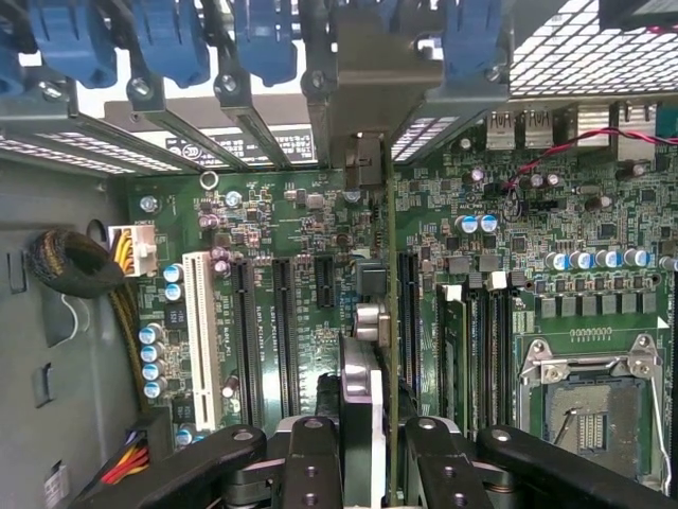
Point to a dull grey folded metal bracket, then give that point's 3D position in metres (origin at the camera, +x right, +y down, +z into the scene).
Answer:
(373,85), at (0.008, -0.038, 0.092)

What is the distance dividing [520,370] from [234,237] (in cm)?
16.1

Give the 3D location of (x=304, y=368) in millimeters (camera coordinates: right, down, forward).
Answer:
(-17, 55, 212)

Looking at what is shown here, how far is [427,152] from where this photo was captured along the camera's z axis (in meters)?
0.174

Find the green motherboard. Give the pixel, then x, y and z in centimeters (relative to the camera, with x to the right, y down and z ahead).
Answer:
[593,286], at (13.1, 1.4, 21.2)

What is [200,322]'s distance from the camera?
0.649ft

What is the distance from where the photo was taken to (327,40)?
3.68 inches

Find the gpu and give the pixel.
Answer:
(360, 397)

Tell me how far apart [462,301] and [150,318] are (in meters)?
0.153

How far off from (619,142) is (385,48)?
0.467ft

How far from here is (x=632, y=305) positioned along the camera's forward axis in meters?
0.211

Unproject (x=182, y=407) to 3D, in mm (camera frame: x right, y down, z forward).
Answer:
(-79, 75, 210)

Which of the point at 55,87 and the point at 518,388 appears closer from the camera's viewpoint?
the point at 55,87

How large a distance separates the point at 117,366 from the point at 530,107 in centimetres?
22.4

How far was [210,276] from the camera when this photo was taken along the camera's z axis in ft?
0.663

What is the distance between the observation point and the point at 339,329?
0.692ft

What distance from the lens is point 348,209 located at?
0.678 ft

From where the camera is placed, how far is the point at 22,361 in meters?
0.141

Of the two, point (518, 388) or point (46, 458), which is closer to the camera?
point (46, 458)

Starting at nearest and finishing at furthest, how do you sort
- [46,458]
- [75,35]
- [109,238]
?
1. [75,35]
2. [46,458]
3. [109,238]
